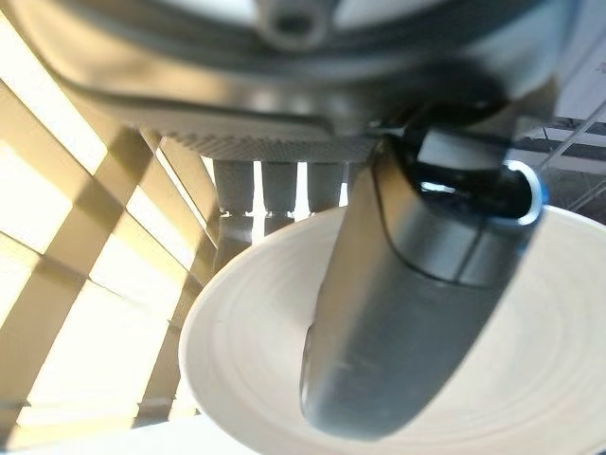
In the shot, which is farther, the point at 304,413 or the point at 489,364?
the point at 489,364

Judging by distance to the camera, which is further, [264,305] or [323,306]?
[264,305]

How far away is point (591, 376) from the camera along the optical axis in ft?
0.41

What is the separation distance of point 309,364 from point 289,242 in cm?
3.6

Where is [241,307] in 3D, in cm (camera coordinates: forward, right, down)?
(11.1, -2.9, 2.7)

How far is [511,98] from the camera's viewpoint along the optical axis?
5.1 cm

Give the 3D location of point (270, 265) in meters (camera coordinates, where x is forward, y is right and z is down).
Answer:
(0.099, -0.016, 0.009)

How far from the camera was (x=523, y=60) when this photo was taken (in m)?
0.05

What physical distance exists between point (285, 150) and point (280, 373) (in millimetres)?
107

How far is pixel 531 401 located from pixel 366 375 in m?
0.13

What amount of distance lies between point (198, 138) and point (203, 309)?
6.6 cm

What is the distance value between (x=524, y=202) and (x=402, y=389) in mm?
45

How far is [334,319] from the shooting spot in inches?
2.64

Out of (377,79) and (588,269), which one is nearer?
(377,79)

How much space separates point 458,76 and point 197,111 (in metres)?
0.05

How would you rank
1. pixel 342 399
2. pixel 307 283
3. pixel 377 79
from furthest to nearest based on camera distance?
pixel 307 283 → pixel 342 399 → pixel 377 79

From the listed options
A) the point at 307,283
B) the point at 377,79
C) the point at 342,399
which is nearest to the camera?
the point at 377,79

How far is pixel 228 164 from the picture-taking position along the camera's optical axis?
3.87 inches

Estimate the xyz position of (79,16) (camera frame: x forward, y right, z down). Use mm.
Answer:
(44, -37, -34)

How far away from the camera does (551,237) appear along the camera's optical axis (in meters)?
0.09

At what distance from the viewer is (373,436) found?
0.08 m

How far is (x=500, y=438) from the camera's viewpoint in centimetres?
14.9

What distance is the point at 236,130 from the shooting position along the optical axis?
0.06 metres
